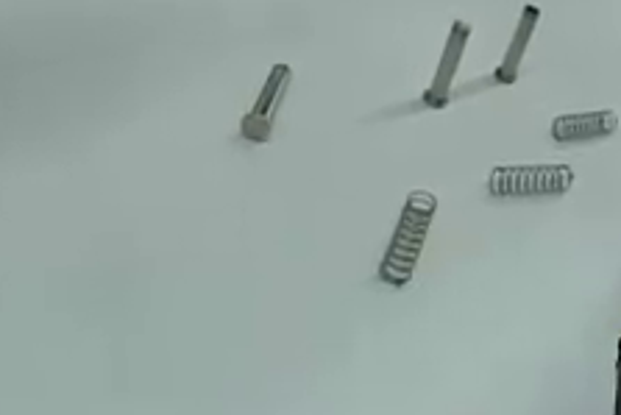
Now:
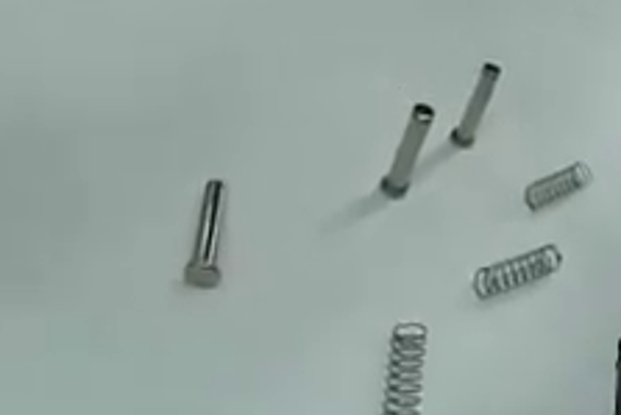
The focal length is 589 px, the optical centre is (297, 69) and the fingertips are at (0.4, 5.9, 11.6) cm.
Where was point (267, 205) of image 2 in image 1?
[321, 93]
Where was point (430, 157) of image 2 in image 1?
[470, 82]
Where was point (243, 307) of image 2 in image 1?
[284, 163]
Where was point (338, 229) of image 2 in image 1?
[379, 122]
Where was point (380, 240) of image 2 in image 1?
[413, 134]
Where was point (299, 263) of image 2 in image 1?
[338, 137]
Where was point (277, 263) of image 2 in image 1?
[321, 136]
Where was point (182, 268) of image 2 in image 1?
[239, 120]
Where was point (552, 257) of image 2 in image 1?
[565, 176]
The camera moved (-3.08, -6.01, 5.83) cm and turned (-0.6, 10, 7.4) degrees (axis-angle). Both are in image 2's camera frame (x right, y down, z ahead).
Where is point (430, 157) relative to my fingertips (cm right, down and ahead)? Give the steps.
Same point in image 1: (470, 82)
Lens distortion: small
With the camera's turn undone = (470, 82) rotated by (0.6, -10, -7.4) degrees = (363, 60)
Shift in y = 60 - 157 = -97 px
Pixels from centre = 60 - 69 = -9 px
Depth = (focal length * move down - pixels from centre * move ahead) / shift = (589 * (-6.01) - (-9) * 5.83) / (-97) = (-3539.89 - (-52.47)) / (-97) = -3487.42 / (-97) = 36.0 cm
Right of the camera: about 8.3 cm
Down from the camera: about 5.5 cm
Offset = (right, down, depth) - fingertips = (8.3, 5.5, 36.0) - (0.4, 5.9, 11.6) = (7.9, -0.4, 24.4) cm
Is that point where the fingertips would close? no
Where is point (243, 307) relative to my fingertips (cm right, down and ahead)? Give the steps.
Same point in image 1: (284, 163)
Lens distortion: too large to triangulate
Depth: about 25.4 cm
Right of the camera: about -2.5 cm
Down from the camera: about 10.9 cm
Offset = (right, down, depth) - fingertips = (-2.5, 10.9, 25.4) - (0.4, 5.9, 11.6) = (-2.9, 5.0, 13.8) cm
Is that point where the fingertips would close? no
